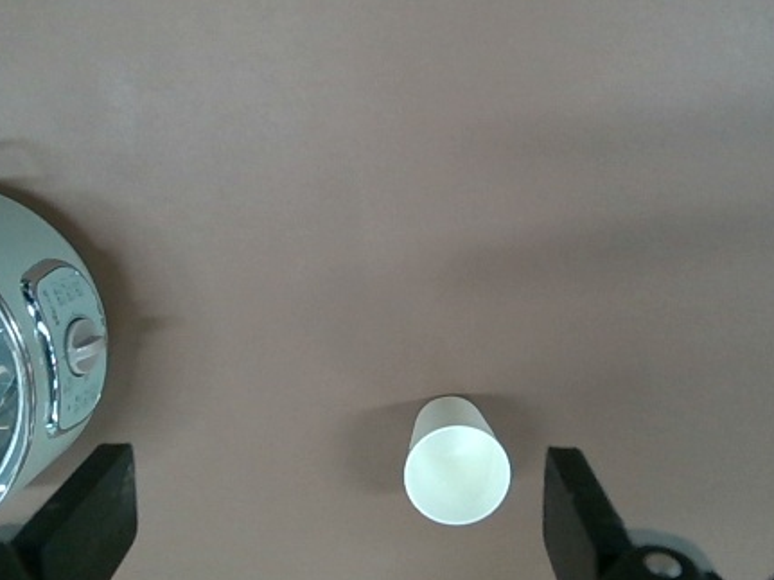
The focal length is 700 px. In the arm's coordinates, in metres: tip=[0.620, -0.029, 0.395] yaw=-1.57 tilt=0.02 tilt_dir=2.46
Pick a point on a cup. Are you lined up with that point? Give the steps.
Cup: at (458, 473)
Spot straight below the gripper: (377, 246)
Offset right in the picture ~ 0.059 m
Offset up in the picture ~ -0.165 m
Picture right, in the arm's axes = (cos(yaw), sin(yaw)) = (cos(-1.57), sin(-1.57)) = (0.001, -1.000)
Picture up, in the arm's axes = (-sin(yaw), cos(yaw)) = (1.000, 0.001)
Move = offset right * picture right + offset up * picture up = 0.059 * (0.001, -1.000) + (-0.165) * (1.000, 0.001) = (-0.165, -0.059) m
Target = tip + move = (0.620, -0.029) + (-0.165, -0.059) = (0.455, -0.088) m
Distance to move = sqrt((-0.165)**2 + (-0.059)**2) = 0.175 m
Lined up (within 0.02 m)? 0.175 >= 0.02, so no
